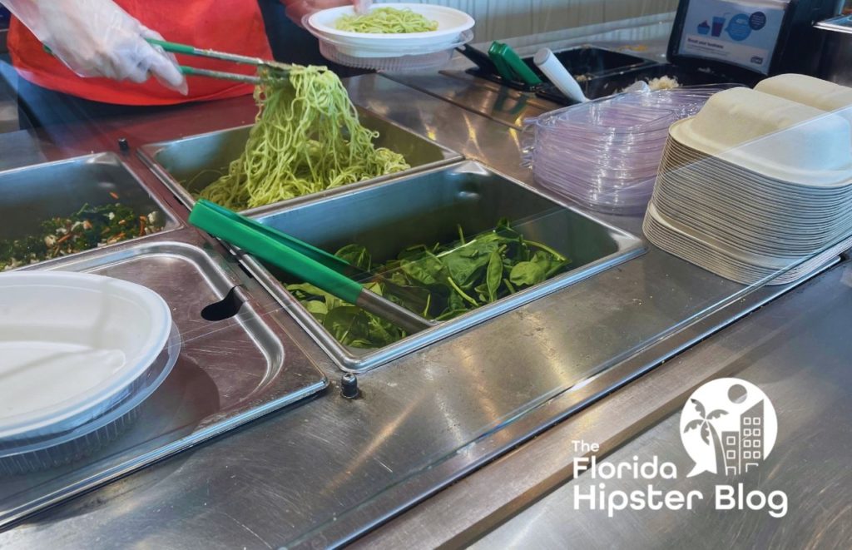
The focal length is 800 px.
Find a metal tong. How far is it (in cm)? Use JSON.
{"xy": [304, 262], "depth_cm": 65.7}
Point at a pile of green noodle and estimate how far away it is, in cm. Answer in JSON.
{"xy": [300, 143], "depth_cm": 88.0}
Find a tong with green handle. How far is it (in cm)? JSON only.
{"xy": [218, 56], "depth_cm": 86.1}
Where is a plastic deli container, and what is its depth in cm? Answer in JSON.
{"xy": [609, 146], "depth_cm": 80.3}
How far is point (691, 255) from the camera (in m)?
0.712
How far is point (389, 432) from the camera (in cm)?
55.0
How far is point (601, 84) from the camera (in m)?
1.167
